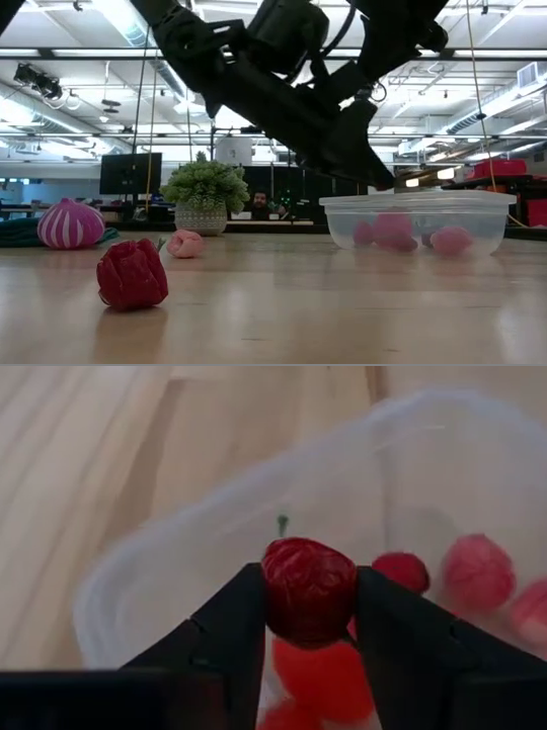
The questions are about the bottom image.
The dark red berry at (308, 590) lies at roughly 0.09 m from the camera.
